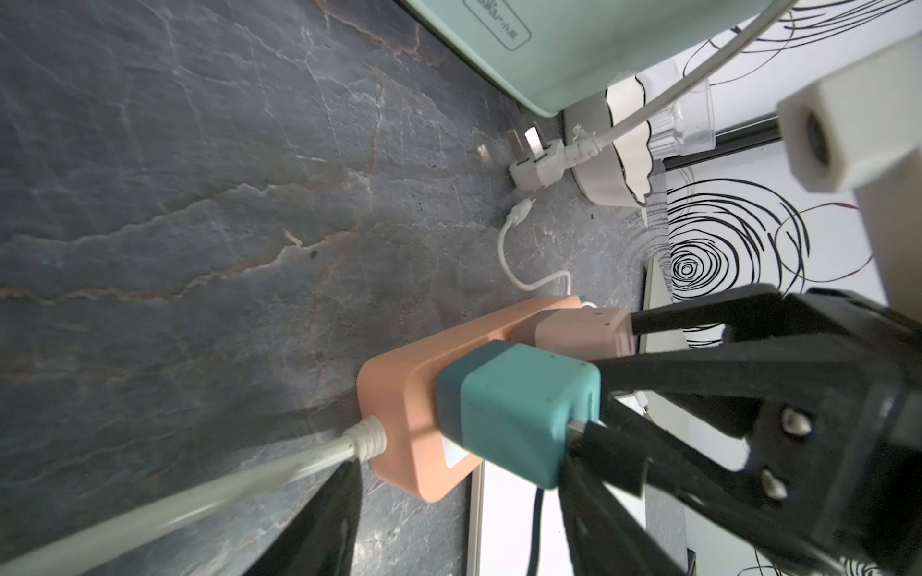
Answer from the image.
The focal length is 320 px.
TCP correction for the mint toaster at pixel 549,44 - right by 4.7 cm, up by 11.9 cm
the mint toaster at pixel 549,44 distance along gripper axis - 13.7 cm
